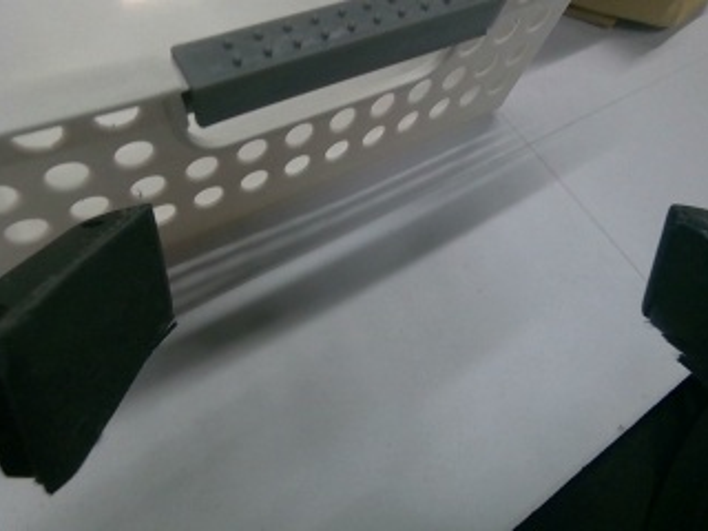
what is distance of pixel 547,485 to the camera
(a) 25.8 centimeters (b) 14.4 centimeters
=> (b)
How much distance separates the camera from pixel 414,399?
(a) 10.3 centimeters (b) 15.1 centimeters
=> (b)
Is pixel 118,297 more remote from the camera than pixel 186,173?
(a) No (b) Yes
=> (a)
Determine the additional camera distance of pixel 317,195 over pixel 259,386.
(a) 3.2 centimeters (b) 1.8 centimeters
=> (a)
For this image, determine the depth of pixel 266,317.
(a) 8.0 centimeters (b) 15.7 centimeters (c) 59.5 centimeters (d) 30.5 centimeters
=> (b)
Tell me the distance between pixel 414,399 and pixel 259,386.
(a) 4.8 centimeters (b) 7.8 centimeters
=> (a)
